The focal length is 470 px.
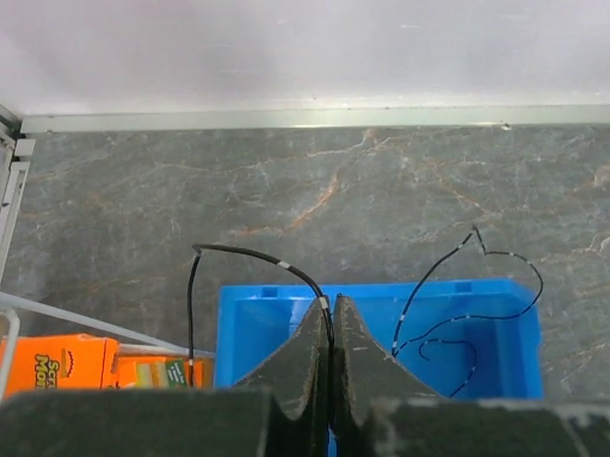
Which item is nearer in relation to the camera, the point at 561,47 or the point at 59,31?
the point at 561,47

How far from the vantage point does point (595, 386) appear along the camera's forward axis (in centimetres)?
37.6

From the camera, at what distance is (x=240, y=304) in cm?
33.9

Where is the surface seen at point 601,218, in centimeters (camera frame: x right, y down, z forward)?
(28.1, -0.9, 42.3)

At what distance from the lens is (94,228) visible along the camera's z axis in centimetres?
50.0

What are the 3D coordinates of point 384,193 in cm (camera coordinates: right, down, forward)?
(8.0, -3.4, 46.4)

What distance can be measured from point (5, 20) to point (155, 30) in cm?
13.1

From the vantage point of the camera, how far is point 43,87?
527 mm

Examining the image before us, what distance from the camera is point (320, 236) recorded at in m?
0.459

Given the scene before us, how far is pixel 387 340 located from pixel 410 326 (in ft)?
0.079

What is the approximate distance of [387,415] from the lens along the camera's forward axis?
3.3 cm

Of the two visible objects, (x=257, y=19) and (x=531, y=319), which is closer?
(x=531, y=319)

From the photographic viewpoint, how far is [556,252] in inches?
16.49

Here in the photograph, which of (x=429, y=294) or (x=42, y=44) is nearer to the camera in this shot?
(x=429, y=294)

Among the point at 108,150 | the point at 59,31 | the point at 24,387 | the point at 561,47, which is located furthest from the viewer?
the point at 108,150

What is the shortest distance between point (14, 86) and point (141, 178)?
0.557 feet

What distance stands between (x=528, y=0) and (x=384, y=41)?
0.395 ft

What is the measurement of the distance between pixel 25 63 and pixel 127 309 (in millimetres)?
266

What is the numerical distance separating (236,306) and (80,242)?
24.8 cm

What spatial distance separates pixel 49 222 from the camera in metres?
0.511

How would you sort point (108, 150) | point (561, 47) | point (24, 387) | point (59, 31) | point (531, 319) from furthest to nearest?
point (108, 150) > point (59, 31) > point (561, 47) > point (531, 319) > point (24, 387)

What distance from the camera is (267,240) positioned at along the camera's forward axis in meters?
0.467

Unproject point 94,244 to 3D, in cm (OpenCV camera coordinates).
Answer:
(-21.5, 1.6, 49.4)
